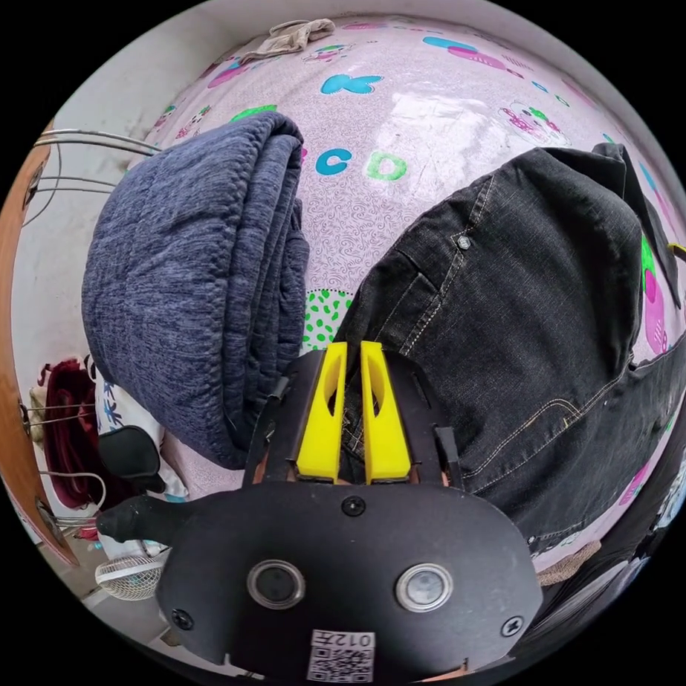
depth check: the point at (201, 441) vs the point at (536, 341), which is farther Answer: the point at (536, 341)
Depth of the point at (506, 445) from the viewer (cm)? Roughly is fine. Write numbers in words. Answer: twelve centimetres
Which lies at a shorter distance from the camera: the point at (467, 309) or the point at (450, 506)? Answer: the point at (450, 506)
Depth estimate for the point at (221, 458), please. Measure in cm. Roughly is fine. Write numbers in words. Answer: ten centimetres
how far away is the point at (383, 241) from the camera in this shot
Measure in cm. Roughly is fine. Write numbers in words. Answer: fifteen centimetres
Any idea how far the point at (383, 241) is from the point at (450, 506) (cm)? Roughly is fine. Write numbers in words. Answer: sixteen centimetres
